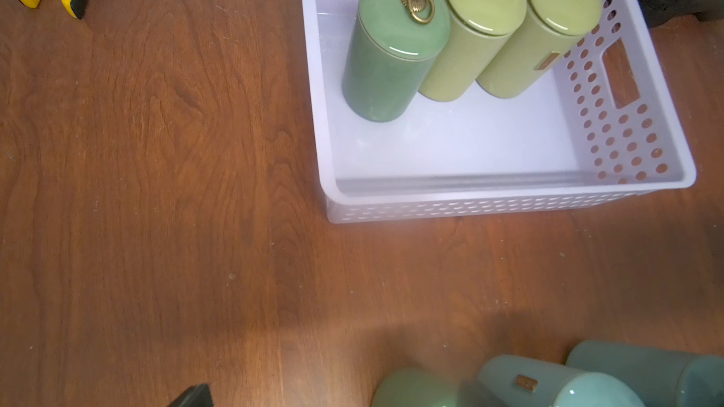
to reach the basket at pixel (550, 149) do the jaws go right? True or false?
true

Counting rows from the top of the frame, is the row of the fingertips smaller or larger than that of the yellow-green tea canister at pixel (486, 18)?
larger

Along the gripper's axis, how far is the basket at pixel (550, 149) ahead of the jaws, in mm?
268 mm

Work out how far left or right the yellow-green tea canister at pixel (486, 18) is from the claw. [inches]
right 5.0 in

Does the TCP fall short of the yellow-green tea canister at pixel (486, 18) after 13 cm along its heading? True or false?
true

